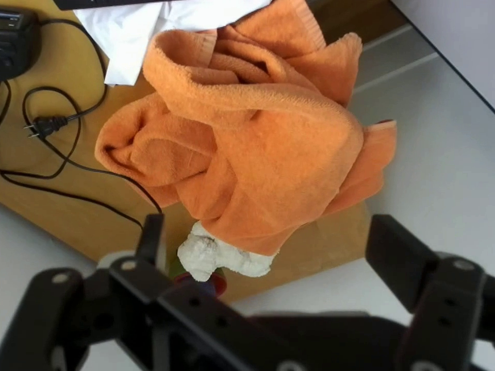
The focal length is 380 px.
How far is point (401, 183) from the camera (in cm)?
91.1
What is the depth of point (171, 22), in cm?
38.6
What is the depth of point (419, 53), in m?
1.09
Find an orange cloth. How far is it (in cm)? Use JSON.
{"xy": [273, 150], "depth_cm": 41.7}
